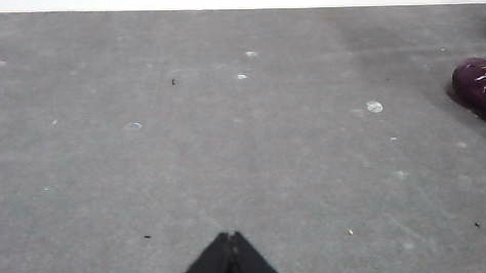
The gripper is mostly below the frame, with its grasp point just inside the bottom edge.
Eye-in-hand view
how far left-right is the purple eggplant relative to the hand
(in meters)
right 0.232m
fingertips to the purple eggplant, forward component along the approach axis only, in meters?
0.318m
